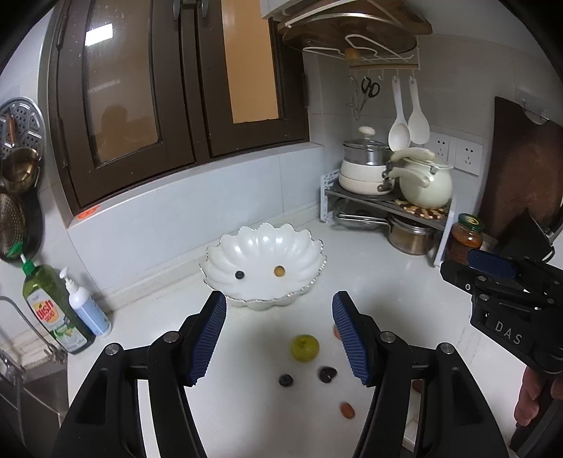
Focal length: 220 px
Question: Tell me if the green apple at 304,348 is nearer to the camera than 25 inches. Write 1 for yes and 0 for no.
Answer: 1

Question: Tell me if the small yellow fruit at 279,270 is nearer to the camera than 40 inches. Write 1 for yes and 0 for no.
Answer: 1

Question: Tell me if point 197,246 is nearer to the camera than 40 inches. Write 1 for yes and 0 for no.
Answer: 1

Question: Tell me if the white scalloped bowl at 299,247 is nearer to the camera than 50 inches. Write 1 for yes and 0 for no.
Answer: 1

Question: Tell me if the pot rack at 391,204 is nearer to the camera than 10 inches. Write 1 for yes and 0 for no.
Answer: 0

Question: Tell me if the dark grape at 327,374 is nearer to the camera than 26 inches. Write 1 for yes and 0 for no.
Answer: 1

